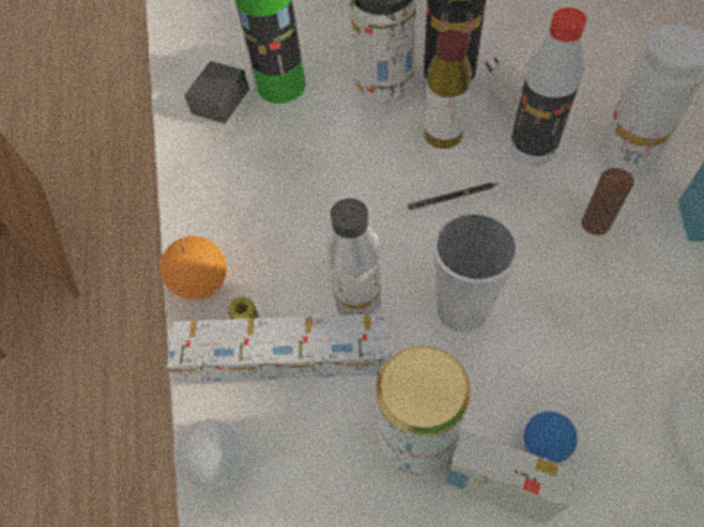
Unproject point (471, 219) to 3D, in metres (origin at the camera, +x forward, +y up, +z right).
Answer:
(0.510, 0.035, 0.100)

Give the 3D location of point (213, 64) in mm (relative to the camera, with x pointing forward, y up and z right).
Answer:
(743, 232, -163)

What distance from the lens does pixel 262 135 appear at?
71.9cm

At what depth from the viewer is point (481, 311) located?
1.721 ft

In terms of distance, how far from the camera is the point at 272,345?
0.528 metres

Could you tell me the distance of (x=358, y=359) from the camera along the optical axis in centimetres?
51.6

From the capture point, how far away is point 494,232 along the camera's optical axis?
51.2cm

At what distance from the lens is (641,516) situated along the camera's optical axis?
0.465m

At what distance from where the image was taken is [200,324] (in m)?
0.544

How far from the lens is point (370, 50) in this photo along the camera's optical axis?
0.673m

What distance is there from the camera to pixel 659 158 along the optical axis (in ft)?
2.118

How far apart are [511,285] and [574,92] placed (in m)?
0.193

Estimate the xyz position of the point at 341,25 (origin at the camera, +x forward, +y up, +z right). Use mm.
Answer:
(816, 305, -14)
